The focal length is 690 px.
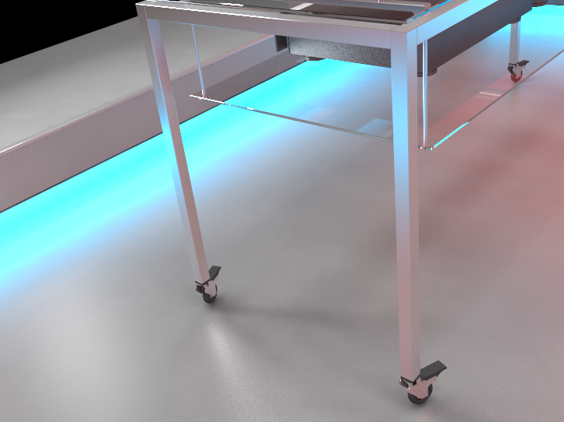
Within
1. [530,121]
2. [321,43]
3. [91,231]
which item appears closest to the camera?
[321,43]

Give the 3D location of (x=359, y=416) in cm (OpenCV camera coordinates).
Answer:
(14, 36, 122)

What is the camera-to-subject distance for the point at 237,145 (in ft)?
7.56

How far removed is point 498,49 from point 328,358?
2.28 feet

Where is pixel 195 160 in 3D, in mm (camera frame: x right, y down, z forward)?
(-280, -163, 2235)

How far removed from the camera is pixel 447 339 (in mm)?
1371

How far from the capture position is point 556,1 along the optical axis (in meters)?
1.62

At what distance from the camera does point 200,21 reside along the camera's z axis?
3.69ft

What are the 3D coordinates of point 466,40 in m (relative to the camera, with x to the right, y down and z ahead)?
(0.35, -0.33, 1.34)

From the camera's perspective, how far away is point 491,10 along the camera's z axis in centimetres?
138

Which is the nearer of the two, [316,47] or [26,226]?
[316,47]

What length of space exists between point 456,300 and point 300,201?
1.94ft

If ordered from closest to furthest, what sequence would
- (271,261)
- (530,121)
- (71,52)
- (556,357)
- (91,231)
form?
(556,357) < (271,261) < (91,231) < (530,121) < (71,52)

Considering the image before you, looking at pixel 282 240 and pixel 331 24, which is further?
pixel 282 240

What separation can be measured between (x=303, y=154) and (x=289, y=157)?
0.05m

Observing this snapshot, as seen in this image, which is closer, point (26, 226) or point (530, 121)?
point (26, 226)

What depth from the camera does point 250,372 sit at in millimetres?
1348

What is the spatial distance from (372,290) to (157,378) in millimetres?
507

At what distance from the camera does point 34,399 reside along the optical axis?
135 cm

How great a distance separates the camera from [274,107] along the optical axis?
1.24 metres

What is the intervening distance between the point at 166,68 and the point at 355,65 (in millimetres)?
379

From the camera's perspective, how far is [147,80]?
7.23 feet

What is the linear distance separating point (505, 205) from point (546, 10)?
1.59 ft
